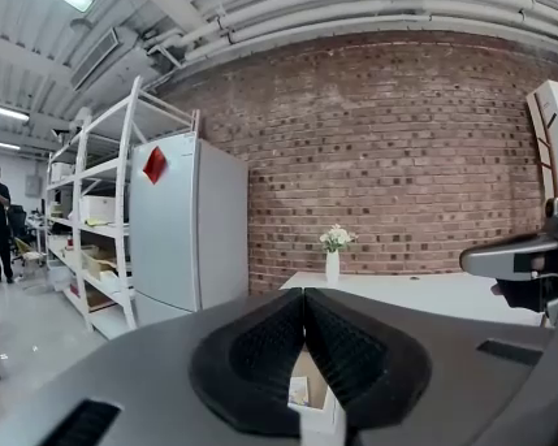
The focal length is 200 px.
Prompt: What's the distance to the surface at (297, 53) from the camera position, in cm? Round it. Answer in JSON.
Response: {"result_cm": 122}

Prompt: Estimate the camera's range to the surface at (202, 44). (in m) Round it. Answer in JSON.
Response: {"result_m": 1.28}

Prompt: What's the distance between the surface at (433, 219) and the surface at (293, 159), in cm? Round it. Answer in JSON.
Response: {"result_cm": 100}

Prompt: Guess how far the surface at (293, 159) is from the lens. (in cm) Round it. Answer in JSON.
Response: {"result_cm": 129}

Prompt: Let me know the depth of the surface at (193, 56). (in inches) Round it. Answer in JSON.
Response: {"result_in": 51}

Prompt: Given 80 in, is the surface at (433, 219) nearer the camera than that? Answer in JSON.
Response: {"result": true}

